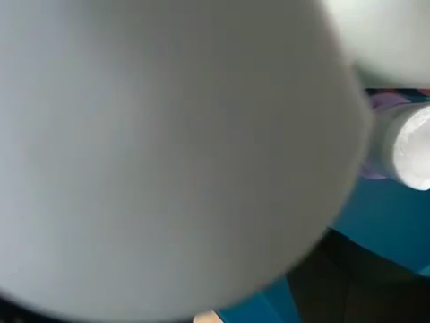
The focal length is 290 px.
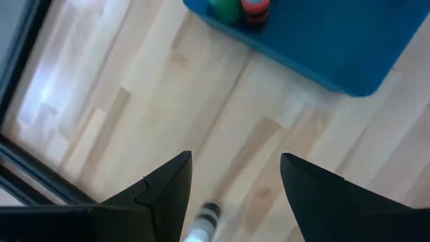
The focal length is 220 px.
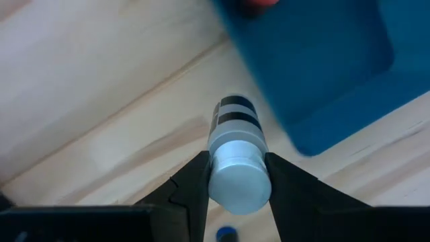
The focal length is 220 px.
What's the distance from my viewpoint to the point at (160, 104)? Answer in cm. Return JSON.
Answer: {"result_cm": 26.8}
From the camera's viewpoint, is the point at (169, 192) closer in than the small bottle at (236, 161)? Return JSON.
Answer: {"result": true}
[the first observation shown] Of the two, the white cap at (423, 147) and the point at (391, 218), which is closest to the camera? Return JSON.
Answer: {"result": "white cap at (423, 147)"}
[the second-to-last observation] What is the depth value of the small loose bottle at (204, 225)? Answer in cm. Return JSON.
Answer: {"result_cm": 27.6}
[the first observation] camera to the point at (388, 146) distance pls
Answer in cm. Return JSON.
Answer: {"result_cm": 8.8}
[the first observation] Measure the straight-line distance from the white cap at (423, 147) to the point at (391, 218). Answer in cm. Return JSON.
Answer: {"result_cm": 14.6}
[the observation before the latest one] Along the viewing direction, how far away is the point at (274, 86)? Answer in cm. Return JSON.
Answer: {"result_cm": 31.7}
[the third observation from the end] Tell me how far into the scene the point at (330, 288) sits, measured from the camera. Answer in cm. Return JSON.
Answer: {"result_cm": 6.6}
